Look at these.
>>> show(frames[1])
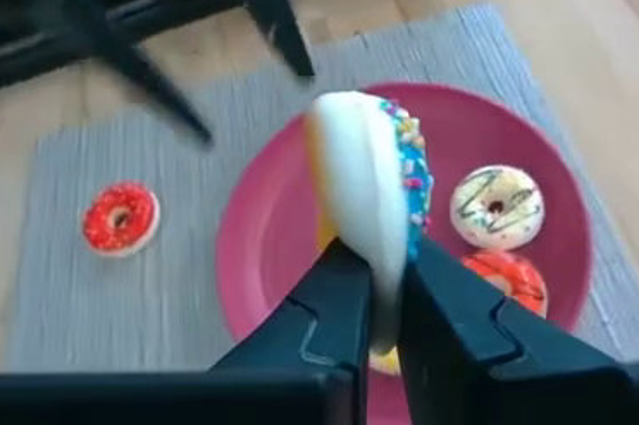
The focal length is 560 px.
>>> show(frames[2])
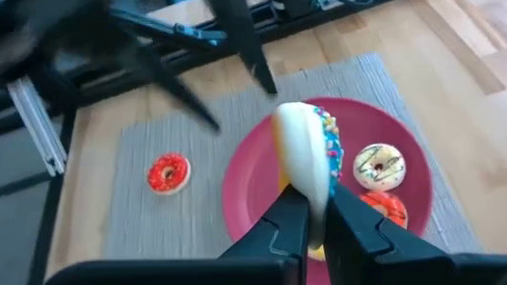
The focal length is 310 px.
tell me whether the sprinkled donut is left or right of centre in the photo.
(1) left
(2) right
1
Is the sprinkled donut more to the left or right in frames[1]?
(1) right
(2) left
2
